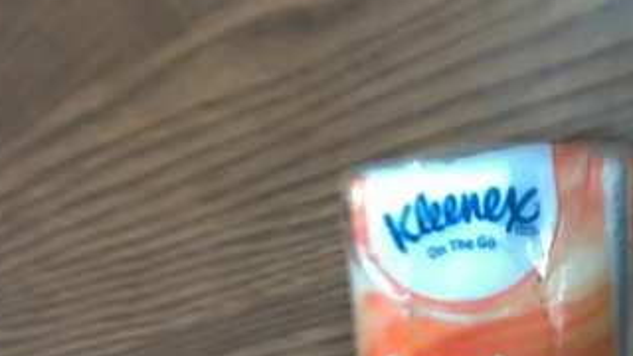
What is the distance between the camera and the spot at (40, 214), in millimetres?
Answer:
212 mm
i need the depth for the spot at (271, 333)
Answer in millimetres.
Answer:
168 mm
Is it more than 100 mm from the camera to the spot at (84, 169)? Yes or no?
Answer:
Yes
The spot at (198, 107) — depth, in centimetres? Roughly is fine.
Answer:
17 cm
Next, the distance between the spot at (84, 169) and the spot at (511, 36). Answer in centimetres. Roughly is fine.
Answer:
13 cm
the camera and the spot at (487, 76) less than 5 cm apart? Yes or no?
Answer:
No
